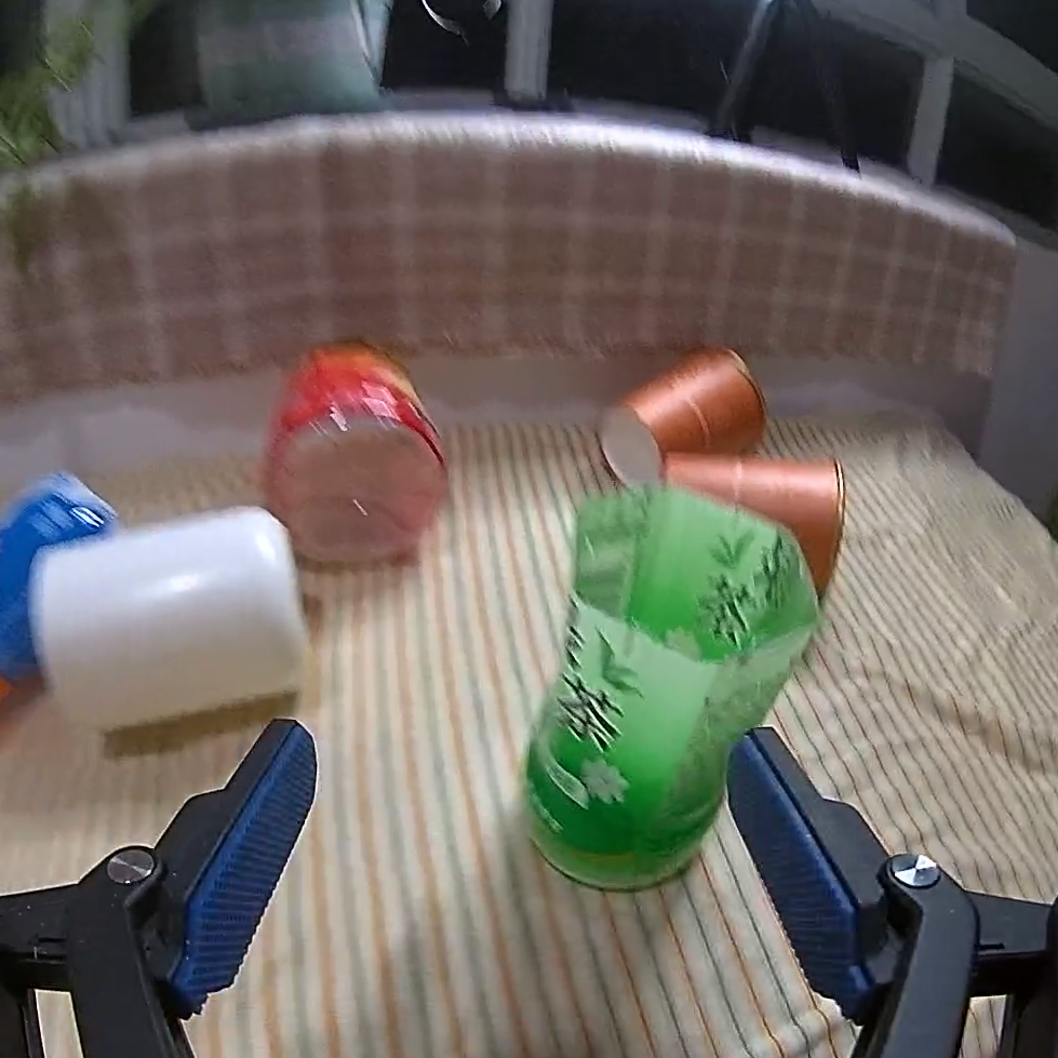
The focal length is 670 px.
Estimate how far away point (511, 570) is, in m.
0.325
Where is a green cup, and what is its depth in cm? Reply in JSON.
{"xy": [665, 688], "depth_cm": 13.6}
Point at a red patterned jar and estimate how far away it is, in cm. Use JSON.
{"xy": [351, 461], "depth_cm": 27.9}
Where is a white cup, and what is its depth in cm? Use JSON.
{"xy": [168, 613], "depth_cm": 20.5}
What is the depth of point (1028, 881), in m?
0.190
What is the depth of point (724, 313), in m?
0.398
